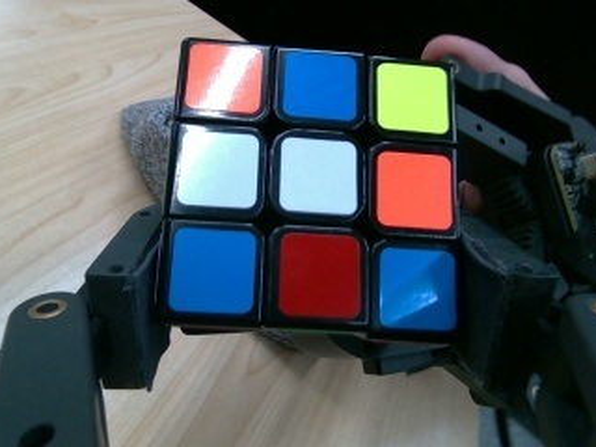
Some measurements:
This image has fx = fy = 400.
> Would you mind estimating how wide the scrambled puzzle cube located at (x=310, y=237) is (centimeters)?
6.2
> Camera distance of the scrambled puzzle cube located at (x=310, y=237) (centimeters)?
8.5
